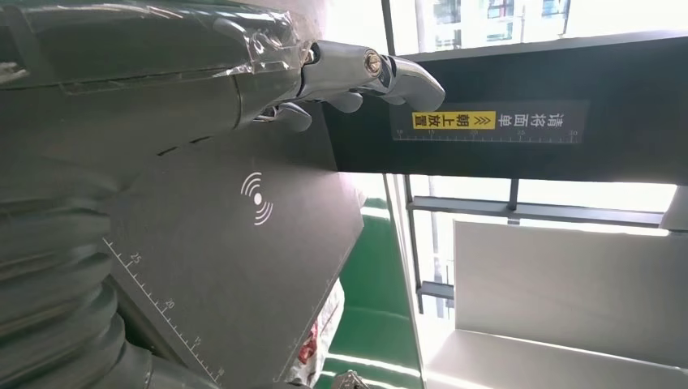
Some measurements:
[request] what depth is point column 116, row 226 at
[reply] About 22.0 centimeters.
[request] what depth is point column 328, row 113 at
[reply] About 48.4 centimeters.
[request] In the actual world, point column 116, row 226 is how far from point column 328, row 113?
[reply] About 32.0 centimeters.
